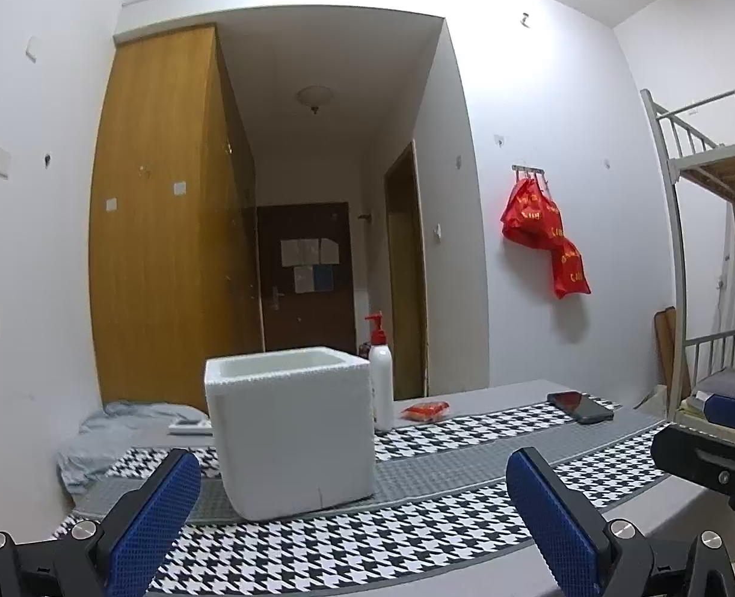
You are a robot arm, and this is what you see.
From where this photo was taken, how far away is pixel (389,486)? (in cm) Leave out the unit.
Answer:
40.8
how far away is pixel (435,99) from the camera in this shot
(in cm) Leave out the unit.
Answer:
198.1
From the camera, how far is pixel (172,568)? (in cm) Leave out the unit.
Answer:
23.5
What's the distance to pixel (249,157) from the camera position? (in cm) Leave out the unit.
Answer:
346.5
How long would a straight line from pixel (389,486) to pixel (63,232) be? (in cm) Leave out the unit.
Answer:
158.7
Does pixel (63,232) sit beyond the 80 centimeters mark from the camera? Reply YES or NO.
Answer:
YES.
